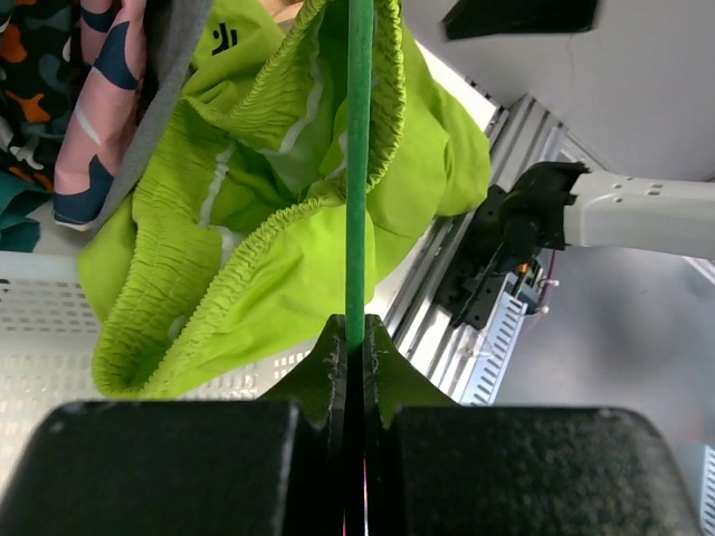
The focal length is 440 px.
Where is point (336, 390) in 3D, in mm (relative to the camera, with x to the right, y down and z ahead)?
(-5, 23, 84)

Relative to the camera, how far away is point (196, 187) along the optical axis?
333 millimetres

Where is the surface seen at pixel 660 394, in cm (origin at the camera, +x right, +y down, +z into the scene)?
(41.4, 17.0, 59.6)

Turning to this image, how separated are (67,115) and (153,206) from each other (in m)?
0.077

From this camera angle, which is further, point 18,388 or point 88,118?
point 18,388

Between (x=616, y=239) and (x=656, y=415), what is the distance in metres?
0.334

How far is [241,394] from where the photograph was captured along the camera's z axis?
15.25 inches

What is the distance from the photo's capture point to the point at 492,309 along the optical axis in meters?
0.515

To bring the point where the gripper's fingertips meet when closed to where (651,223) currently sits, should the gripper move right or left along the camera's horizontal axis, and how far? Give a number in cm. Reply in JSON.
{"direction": "right", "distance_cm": 24.9}

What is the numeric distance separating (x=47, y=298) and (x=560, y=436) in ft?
1.137

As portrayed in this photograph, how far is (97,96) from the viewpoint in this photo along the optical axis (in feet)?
0.769

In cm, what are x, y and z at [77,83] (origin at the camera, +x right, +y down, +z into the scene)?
(-17.8, -11.8, 27.1)

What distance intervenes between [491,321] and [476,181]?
172 millimetres

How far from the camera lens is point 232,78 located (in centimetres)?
40.4

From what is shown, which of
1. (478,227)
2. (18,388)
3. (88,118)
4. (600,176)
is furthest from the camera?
(478,227)

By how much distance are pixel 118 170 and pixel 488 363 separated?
412 millimetres

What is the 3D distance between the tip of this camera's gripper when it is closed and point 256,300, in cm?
14.9

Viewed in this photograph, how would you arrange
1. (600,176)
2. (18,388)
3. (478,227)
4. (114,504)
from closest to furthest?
(114,504) < (18,388) < (600,176) < (478,227)

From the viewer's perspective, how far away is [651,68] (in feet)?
1.888

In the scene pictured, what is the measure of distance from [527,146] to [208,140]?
485 mm

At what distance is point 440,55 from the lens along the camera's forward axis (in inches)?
27.04

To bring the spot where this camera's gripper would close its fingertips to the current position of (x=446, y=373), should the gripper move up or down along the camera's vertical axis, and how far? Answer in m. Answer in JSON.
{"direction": "down", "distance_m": 0.093}

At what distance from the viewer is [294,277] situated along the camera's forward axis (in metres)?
0.294

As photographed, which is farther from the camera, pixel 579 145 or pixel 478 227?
pixel 579 145

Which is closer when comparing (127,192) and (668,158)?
(127,192)

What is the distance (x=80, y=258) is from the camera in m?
0.279

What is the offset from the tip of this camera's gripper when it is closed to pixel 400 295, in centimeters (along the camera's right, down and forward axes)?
(4.5, 0.9, 33.6)
